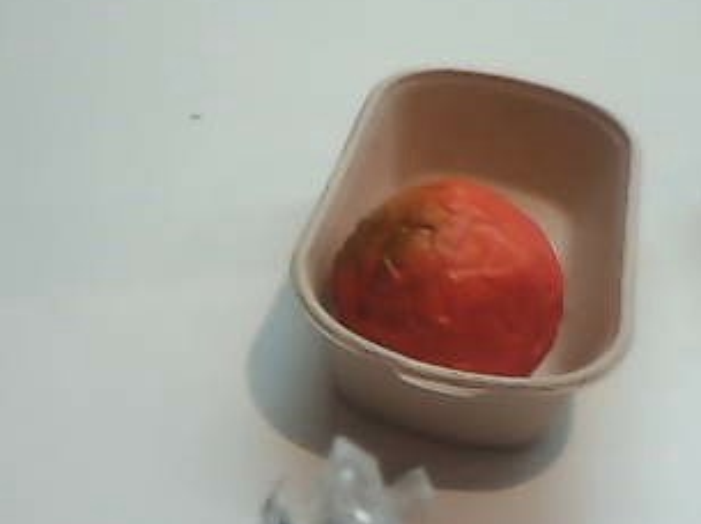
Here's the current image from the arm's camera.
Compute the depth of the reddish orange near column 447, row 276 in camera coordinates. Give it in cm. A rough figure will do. 31 centimeters
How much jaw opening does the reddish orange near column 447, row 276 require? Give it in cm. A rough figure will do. 7 centimeters
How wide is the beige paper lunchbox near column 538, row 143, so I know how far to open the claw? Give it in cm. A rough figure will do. 11 centimeters
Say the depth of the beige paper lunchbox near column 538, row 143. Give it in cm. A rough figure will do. 46 centimeters
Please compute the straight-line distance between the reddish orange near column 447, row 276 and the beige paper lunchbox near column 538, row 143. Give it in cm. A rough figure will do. 16 centimeters
